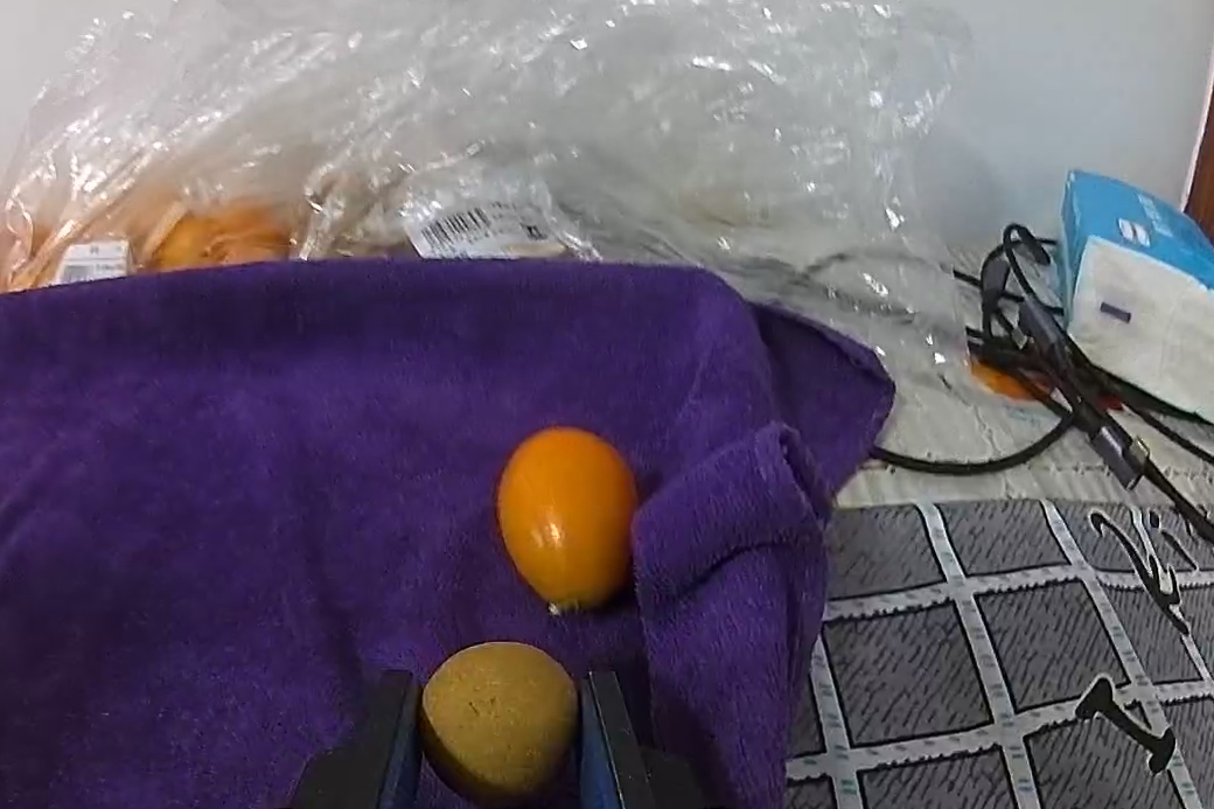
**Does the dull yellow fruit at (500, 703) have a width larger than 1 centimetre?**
Yes

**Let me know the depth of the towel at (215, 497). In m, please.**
0.195 metres

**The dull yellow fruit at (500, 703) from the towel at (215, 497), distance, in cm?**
12.6 centimetres

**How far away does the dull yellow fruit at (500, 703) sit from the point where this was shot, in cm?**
10.5 centimetres

